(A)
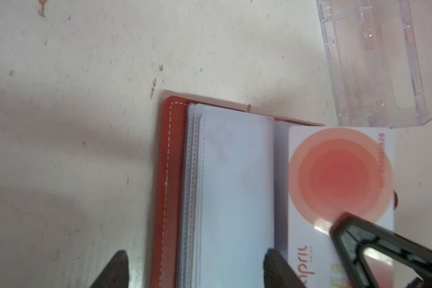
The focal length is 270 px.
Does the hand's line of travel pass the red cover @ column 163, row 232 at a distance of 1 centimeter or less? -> no
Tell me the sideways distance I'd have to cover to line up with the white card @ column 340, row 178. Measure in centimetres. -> 8.2 centimeters to the right
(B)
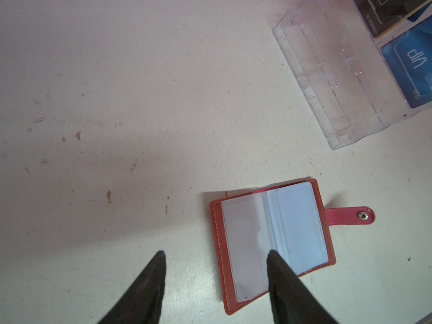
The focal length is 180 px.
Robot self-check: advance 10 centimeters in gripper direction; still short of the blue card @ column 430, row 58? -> yes
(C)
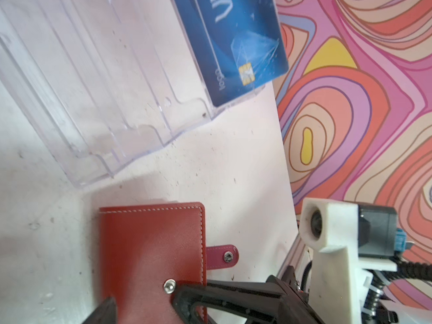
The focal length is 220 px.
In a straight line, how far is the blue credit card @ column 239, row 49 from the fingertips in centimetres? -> 14.2 centimeters
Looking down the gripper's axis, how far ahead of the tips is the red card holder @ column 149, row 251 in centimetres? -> 4.8 centimeters
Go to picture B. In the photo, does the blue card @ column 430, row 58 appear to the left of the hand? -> no
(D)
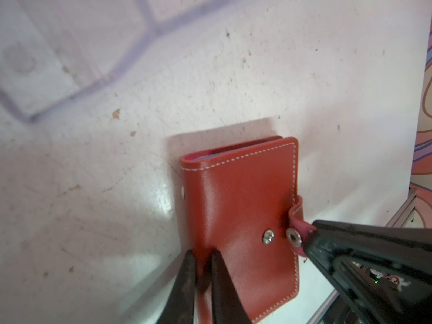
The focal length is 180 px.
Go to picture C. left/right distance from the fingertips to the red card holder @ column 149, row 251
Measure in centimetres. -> 3.0 centimeters to the left
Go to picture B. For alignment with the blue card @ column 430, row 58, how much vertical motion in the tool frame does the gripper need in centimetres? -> 9.1 centimeters up
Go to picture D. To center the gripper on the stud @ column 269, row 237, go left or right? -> right
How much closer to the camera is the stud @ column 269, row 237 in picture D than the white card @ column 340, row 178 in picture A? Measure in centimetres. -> 4.5 centimeters
